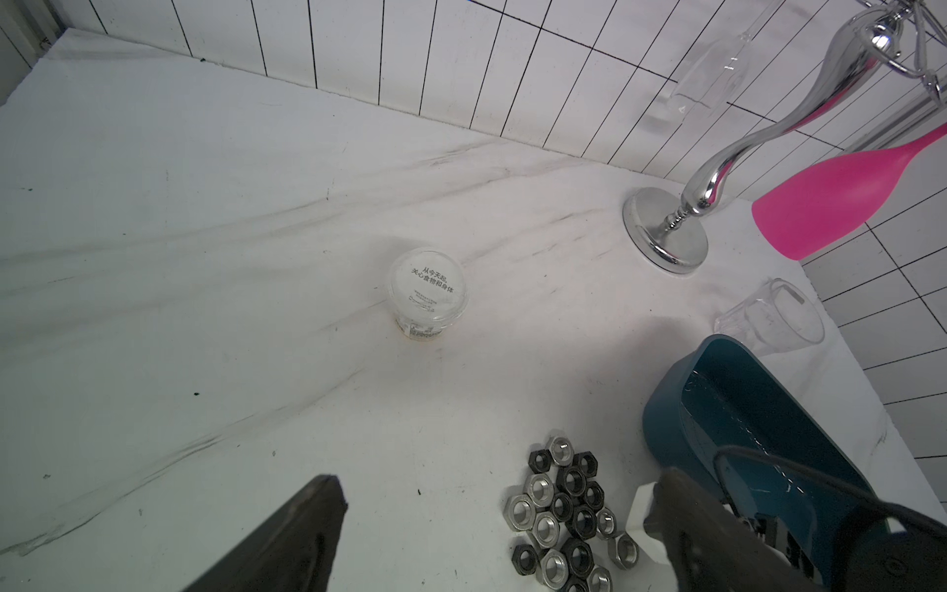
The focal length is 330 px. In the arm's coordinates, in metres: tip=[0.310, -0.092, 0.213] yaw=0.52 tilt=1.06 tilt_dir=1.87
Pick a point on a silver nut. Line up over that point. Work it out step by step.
Silver nut: at (521, 510)
Going straight down, the gripper lands at: (397, 503)
Gap right in the image ≈ 0.104 m
Gap up in the image ≈ -0.004 m
Image right, in the arm's axes = (cos(yaw), sin(yaw)) = (cos(0.52), sin(0.52)) = (0.868, 0.497)
Image up, in the arm's axes = (-sin(yaw), cos(yaw)) = (-0.497, 0.868)
Move = gap right · image right + gap up · image up = 0.104 · (0.868, 0.497) + (-0.004) · (-0.497, 0.868) = (0.092, 0.048) m
Target = tip + move = (0.310, -0.092) + (0.092, 0.048) = (0.402, -0.044) m
Distance to move = √(0.092² + 0.048²) = 0.104 m
Lined up before the move (within 0.02 m)? 0.104 ≥ 0.02, so no
